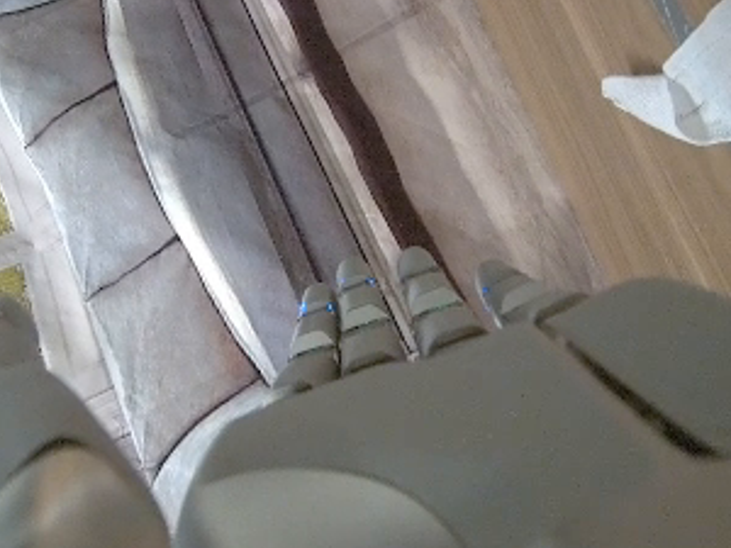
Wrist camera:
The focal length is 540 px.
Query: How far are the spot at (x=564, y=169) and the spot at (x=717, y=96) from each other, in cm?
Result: I get 24.5 centimeters.
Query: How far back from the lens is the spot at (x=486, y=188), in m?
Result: Maybe 0.555 meters.
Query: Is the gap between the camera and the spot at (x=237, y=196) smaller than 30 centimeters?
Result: No.
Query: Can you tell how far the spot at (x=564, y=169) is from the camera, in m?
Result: The depth is 0.529 meters.
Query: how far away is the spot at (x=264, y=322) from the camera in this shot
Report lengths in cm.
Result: The spot at (x=264, y=322) sits about 53.3 centimeters away.
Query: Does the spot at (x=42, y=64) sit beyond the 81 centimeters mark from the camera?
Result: No.
